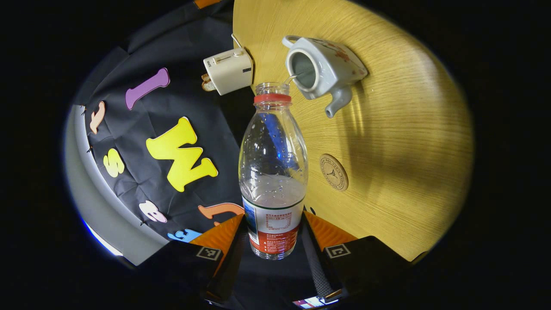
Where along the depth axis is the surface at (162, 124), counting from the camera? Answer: Roughly 50.3cm from the viewpoint.
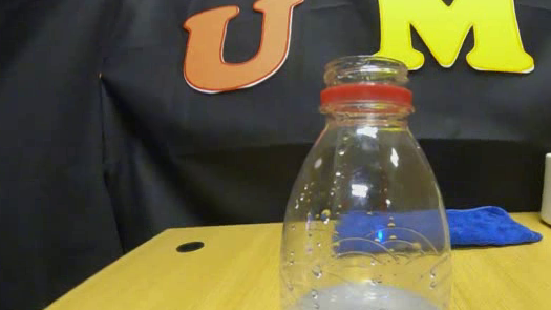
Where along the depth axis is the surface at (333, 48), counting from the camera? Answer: Roughly 65.9cm from the viewpoint.
